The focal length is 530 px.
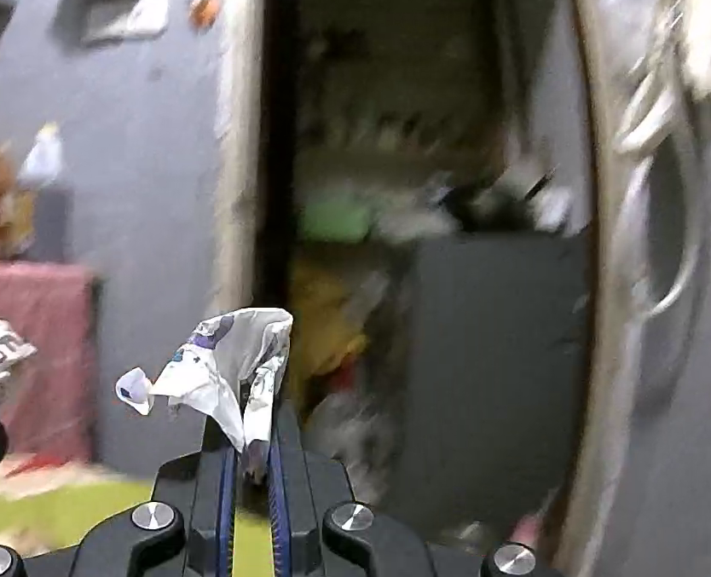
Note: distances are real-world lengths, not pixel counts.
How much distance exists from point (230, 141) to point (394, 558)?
87.4cm

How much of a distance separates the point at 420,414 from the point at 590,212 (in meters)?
0.60

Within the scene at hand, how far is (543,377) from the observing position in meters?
1.24

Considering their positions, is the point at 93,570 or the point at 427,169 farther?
the point at 427,169

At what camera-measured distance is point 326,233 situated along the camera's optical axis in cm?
199.7

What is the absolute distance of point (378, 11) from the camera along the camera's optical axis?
6.928 ft

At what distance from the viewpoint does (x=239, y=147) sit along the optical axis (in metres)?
0.87

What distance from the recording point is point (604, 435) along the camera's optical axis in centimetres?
87.2

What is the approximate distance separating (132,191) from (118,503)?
1.917 ft

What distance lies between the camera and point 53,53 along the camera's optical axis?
84.7 centimetres

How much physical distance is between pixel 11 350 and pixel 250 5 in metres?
0.88

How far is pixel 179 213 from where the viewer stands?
86.1cm

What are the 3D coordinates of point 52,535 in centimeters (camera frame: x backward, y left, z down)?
(-37.4, 25.9, 22.8)

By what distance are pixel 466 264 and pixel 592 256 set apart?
0.33 m

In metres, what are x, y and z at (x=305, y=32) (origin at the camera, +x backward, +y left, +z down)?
(-2.113, 0.179, -1.123)

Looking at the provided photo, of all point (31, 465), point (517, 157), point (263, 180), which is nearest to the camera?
point (31, 465)

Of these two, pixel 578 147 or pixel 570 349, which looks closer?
pixel 570 349

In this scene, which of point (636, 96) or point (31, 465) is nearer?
point (31, 465)

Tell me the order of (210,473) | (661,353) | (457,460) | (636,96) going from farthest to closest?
(457,460) → (661,353) → (636,96) → (210,473)

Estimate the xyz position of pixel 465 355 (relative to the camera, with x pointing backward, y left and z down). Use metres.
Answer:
(-1.225, -0.266, 0.158)

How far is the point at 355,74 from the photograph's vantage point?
2.12 m

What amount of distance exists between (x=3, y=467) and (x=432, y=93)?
2076mm

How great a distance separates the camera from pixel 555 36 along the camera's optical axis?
1.50 meters
